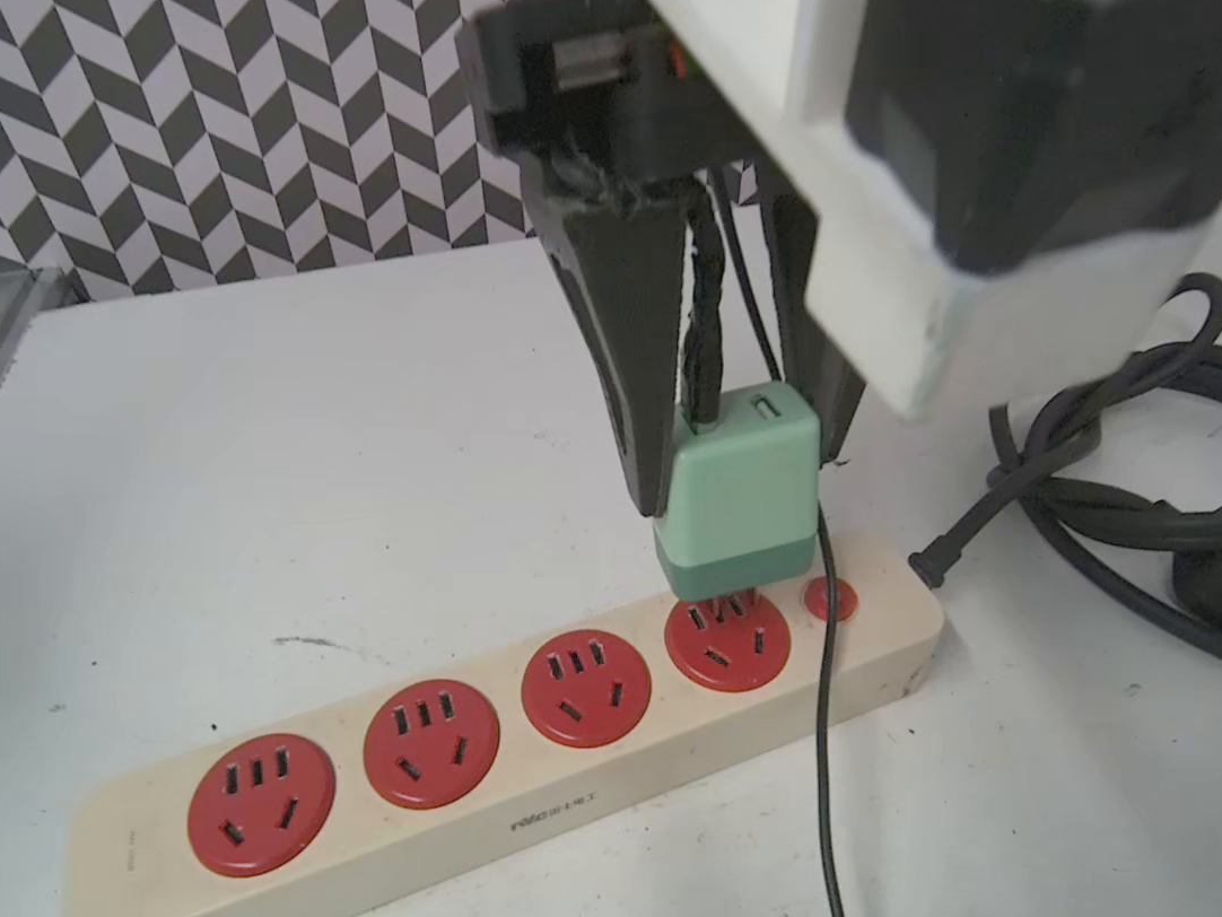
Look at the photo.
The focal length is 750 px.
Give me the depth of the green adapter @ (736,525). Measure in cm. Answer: 19.5 cm
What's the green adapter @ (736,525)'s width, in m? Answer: 0.038 m
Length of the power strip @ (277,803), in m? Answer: 0.218 m
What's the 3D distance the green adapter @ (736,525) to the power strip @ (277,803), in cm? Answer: 13.8 cm
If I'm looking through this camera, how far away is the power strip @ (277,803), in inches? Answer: 7.8 in
